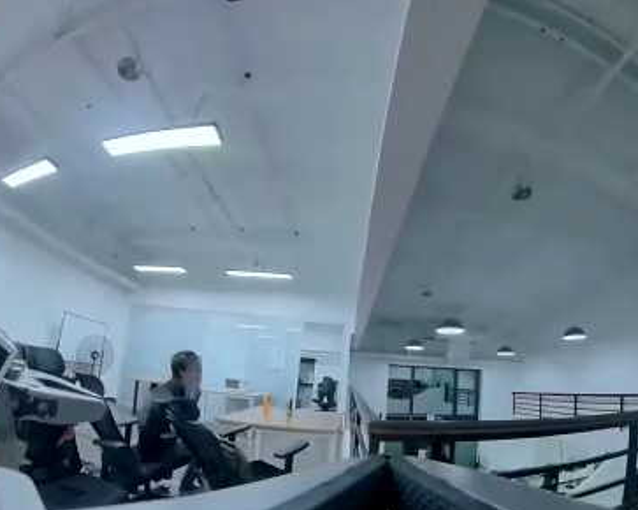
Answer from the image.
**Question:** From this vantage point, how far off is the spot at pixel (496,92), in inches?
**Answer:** 75.0 inches

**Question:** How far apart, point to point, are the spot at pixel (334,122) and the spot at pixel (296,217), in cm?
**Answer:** 186.3 centimetres

